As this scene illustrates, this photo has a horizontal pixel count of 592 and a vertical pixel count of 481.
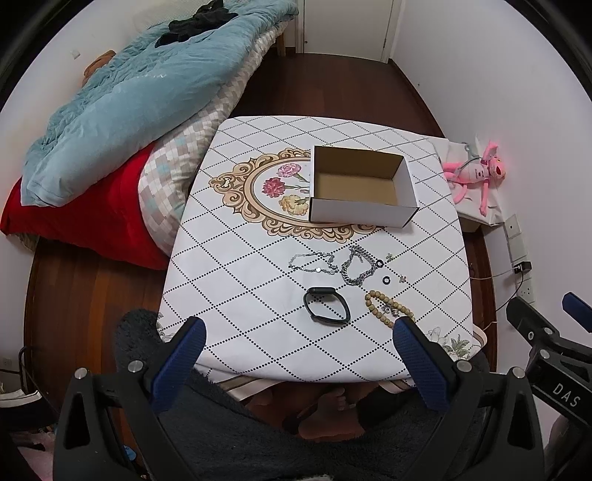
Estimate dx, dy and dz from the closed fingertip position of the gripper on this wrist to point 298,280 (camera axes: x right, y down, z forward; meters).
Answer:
(0.000, 0.011, 0.226)

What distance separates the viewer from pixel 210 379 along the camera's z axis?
0.305m

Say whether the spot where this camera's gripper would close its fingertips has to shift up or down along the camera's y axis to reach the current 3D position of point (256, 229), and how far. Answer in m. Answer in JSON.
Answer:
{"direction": "up", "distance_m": 0.073}

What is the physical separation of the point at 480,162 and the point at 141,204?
3.838 ft

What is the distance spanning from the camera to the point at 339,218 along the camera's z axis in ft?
1.249

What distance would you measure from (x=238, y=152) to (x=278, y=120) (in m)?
0.147

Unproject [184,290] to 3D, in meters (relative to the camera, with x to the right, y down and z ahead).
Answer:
(-0.193, 0.065, 0.346)

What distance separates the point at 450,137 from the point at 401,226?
109.8 centimetres

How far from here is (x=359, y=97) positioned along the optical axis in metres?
1.279

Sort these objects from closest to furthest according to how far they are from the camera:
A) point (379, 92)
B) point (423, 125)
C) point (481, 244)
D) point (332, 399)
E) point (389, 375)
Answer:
point (389, 375), point (332, 399), point (481, 244), point (423, 125), point (379, 92)

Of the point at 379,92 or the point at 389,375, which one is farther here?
the point at 379,92

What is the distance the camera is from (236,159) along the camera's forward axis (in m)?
0.451

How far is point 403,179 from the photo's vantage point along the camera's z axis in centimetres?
37.8

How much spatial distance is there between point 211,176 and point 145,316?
30.8cm

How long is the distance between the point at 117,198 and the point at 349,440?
65.8 centimetres

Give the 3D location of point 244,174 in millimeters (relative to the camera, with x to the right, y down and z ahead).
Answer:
(-110, -156, 435)

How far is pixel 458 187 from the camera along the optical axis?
0.763 meters

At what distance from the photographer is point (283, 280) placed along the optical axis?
1.167 feet

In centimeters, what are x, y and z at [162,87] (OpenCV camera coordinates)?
(-32.6, -39.4, 36.6)

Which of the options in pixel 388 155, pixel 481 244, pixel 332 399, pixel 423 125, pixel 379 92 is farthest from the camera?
pixel 379 92

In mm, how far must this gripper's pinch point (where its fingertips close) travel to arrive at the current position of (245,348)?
230

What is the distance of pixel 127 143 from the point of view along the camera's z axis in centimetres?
34.6

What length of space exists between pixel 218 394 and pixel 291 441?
0.130 m

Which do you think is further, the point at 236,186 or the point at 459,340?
the point at 236,186

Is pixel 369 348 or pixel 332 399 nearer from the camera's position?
pixel 369 348

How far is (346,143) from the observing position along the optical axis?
1.553 feet

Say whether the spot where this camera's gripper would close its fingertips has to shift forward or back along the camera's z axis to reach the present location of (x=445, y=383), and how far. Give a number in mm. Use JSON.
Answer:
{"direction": "back", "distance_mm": 71}
